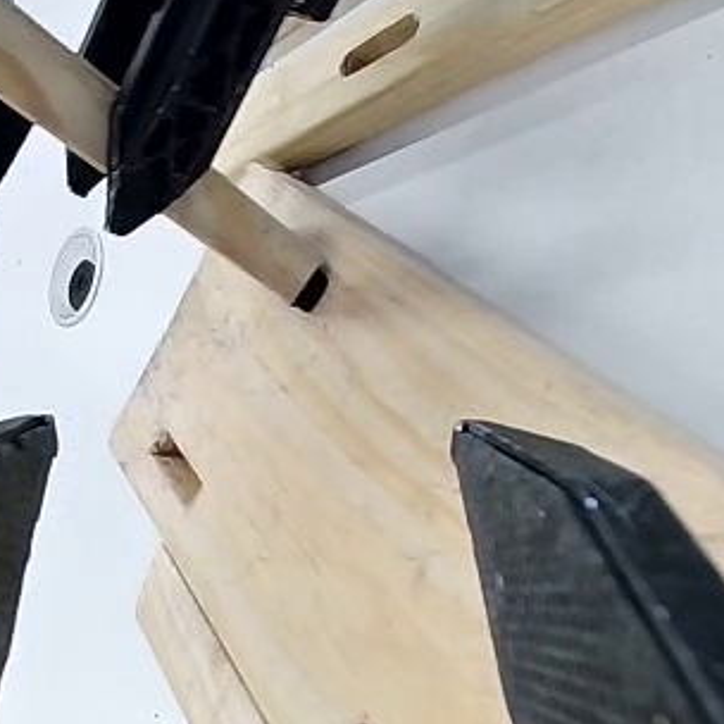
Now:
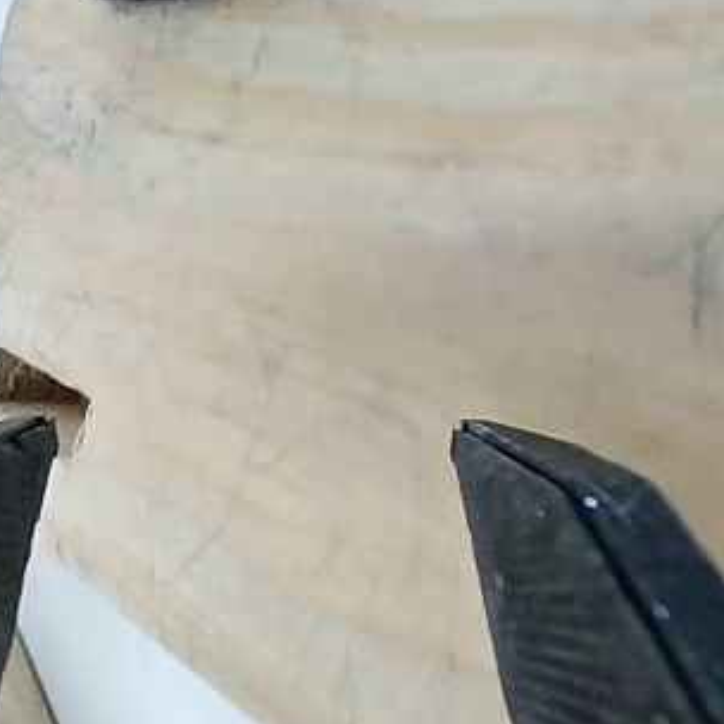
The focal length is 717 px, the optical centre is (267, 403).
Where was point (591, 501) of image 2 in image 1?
on the gripper
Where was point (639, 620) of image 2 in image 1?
on the gripper
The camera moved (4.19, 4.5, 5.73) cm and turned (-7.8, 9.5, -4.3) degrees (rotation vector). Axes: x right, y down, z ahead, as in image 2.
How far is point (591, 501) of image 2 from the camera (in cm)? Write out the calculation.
Match in image 1: it moves with the camera, so can't triangulate
Estimated depth ≈ 6.4 cm
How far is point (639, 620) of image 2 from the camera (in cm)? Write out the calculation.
Match in image 1: it moves with the camera, so can't triangulate
Estimated depth ≈ 6.2 cm
